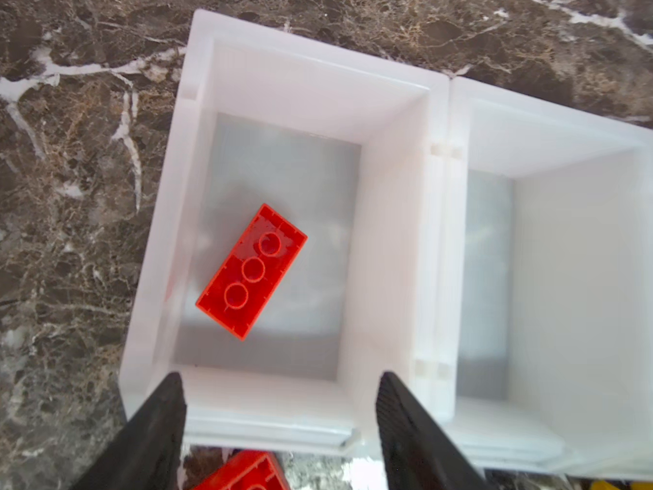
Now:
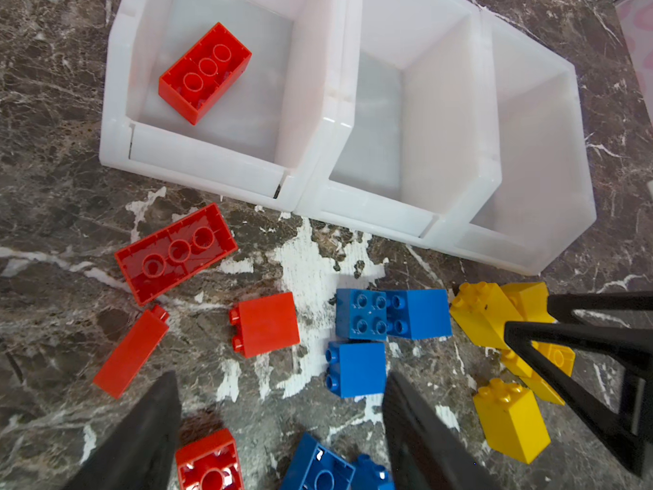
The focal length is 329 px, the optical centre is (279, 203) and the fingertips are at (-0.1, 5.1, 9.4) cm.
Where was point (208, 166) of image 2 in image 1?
[256, 430]
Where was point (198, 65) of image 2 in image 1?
[241, 270]
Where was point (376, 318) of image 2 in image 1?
out of view
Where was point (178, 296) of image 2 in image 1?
out of view
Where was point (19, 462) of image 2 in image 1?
out of view
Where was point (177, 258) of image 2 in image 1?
out of view
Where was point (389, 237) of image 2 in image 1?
[492, 468]
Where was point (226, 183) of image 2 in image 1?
[278, 439]
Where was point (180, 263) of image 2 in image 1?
out of view
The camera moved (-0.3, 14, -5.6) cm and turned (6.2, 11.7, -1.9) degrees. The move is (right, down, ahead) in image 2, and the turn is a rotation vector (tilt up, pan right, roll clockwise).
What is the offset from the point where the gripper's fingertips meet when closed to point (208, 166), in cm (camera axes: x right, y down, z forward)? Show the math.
In image 1: (256, 430)
Lens distortion: small
Corrected for the turn = (256, 430) rotated by (-6.2, -11.7, 1.9) degrees = (172, 496)
Disparity in y = 496 − 166 = 330 px
Pixels from centre = 496 − 203 = 293 px
Depth = (focal length × move down − pixels from centre × move ahead) ÷ disparity = (329 × 14 − 293 × (-5.6)) ÷ 330 = (4606 − (-1640.8)) ÷ 330 = 6246.8 ÷ 330 = 18.9 cm
Right of the camera = (x − centre x) × depth ÷ focal length = (208 − 279) × 18.9 ÷ 329 = -4.1 cm
Down from the camera = (y − centre y) × depth ÷ focal length = (166 − 203) × 18.9 ÷ 329 = -2.1 cm
Offset = (right, down, depth) − fingertips = (-4.1, -2.1, 18.9) − (-0.1, 5.1, 9.4) = (-4.0, -7.2, 9.5) cm
If I closed now, would that point be between the fingertips? no
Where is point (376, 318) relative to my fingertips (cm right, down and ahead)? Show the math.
In image 1: out of view, so can't triangulate
Estimated depth ≈ 23.9 cm
Right of the camera ≈ 7.0 cm
Down from the camera ≈ 7.8 cm
Offset = (right, down, depth) − fingertips = (7.0, 7.8, 23.9) − (-0.1, 5.1, 9.4) = (7.1, 2.7, 14.5) cm
If I closed now, would that point be between the fingertips? no
